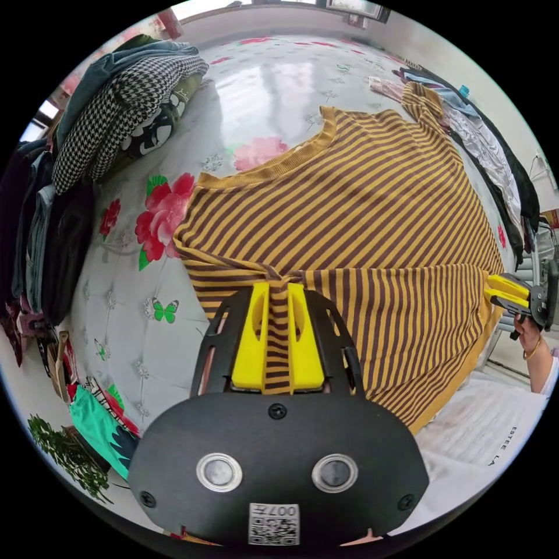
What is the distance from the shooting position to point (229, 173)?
0.649ft

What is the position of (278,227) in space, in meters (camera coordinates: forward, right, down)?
(0.191, -0.003, -0.068)

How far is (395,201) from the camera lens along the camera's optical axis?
18.2cm

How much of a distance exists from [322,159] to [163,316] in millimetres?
318

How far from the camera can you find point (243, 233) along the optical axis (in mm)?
191

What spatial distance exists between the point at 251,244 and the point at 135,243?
205 millimetres

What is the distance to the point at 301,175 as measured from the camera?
0.617 feet

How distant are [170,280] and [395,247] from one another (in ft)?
1.011

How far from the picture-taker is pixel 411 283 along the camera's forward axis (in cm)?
17.6

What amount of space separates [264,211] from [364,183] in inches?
5.69

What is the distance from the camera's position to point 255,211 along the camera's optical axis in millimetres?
191

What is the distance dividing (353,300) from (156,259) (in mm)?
275

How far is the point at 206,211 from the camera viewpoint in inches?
7.53

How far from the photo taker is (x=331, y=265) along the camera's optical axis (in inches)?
7.27

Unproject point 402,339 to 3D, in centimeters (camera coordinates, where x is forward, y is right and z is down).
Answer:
(17.6, 16.1, 7.4)

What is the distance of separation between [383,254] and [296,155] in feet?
0.578

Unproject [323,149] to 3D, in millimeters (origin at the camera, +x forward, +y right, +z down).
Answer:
(186, 61, -194)

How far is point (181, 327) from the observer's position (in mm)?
200
